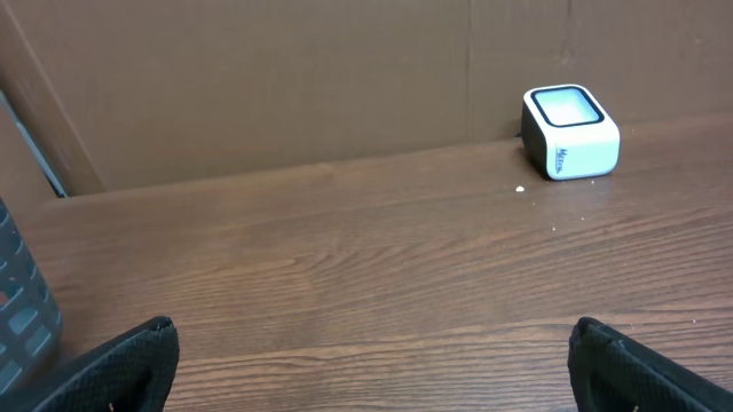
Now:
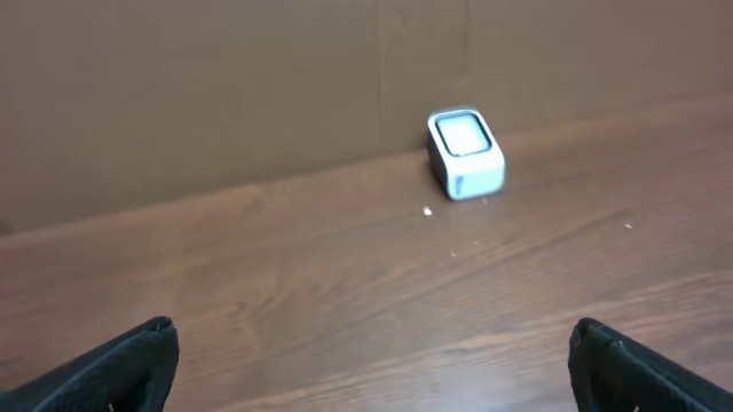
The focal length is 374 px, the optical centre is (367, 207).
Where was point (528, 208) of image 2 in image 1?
[652, 190]
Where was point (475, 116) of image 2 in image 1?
[581, 90]
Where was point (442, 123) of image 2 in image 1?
[540, 96]
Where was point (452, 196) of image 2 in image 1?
[552, 174]
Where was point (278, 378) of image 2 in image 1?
[329, 331]
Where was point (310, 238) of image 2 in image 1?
[382, 207]
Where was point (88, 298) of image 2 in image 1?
[152, 243]
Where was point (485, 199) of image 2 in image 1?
[593, 180]
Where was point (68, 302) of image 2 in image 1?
[133, 245]
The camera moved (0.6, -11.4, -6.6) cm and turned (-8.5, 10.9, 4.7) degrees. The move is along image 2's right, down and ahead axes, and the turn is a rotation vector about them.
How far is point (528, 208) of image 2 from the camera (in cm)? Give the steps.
Match in image 1: (652, 190)
Lens distortion: small
With the camera's turn undone = (652, 190) rotated by (8.5, -10.9, -4.7) degrees = (553, 120)
Shift in y = 120 − 208 = -88 px
Pixels from centre = 120 − 207 = -87 px
Depth = (focal length × move down − pixels from centre × move ahead) / shift = (374 × (-11.4) − (-87) × (-6.6)) / (-88) = (-4263.6 − 574.2) / (-88) = -4837.8 / (-88) = 55.0 cm
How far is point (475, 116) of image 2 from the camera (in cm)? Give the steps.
Match in image 1: (581, 90)
Lens distortion: small
With the camera's turn undone = (581, 90) rotated by (8.5, -10.9, -4.7) degrees = (493, 24)
Shift in y = 24 − 116 = -92 px
Pixels from centre = 24 − 207 = -183 px
Depth = (focal length × move down − pixels from centre × move ahead) / shift = (374 × (-11.4) − (-183) × (-6.6)) / (-92) = (-4263.6 − 1207.8) / (-92) = -5471.4 / (-92) = 59.5 cm
